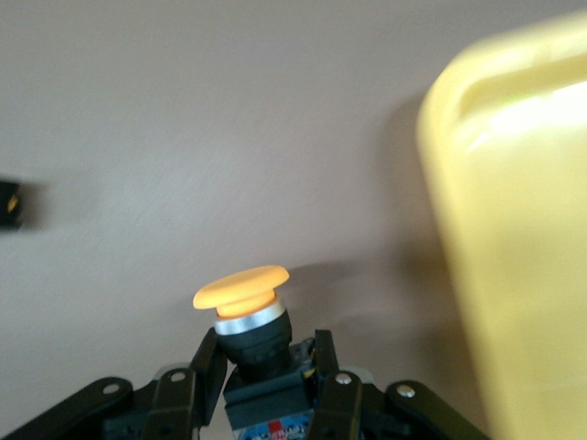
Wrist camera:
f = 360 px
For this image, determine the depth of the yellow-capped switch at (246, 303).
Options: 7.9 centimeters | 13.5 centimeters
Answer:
13.5 centimeters
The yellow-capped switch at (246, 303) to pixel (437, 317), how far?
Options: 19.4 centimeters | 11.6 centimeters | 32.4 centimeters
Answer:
11.6 centimeters
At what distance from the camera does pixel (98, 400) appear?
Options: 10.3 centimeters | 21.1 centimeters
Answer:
10.3 centimeters
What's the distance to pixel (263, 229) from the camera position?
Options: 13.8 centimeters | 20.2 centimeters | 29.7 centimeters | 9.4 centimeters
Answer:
20.2 centimeters
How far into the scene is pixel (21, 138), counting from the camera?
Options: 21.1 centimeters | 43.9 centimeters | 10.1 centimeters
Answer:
21.1 centimeters
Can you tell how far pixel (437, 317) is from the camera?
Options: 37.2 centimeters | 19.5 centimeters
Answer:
19.5 centimeters
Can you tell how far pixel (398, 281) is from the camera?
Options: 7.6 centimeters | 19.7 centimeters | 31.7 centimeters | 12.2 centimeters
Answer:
19.7 centimeters
